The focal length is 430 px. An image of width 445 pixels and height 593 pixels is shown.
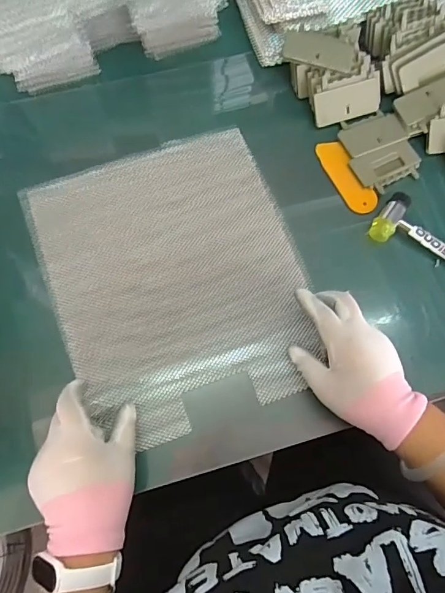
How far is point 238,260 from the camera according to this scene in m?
0.503

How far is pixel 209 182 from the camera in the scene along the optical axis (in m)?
0.525

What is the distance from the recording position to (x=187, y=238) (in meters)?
0.509

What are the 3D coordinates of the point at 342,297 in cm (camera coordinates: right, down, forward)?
(12.3, 0.1, 44.4)

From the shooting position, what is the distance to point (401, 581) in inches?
9.99

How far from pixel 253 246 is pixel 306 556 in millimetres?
319

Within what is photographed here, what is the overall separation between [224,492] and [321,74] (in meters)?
0.568

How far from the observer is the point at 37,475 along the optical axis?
38.2 cm

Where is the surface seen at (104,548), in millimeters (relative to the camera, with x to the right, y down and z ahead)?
(-99, 212, 364)

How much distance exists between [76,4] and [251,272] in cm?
34.6

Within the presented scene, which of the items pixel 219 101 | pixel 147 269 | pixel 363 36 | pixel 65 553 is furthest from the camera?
pixel 219 101

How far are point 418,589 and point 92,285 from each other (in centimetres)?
38.0

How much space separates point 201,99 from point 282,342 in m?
0.417

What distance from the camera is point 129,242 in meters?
0.496

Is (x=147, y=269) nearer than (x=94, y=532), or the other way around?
(x=94, y=532)

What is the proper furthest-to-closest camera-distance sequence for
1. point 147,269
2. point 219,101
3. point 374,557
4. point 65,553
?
point 219,101, point 147,269, point 65,553, point 374,557

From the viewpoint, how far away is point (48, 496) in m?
0.373

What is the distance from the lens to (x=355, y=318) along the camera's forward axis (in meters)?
0.427

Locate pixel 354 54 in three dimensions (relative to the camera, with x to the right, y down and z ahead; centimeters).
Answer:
(16.5, -30.3, 54.1)

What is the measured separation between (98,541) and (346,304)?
1.017ft

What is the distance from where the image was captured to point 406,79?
546 mm

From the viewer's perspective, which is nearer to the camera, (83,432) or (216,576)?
(216,576)

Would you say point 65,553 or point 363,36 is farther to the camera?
point 363,36
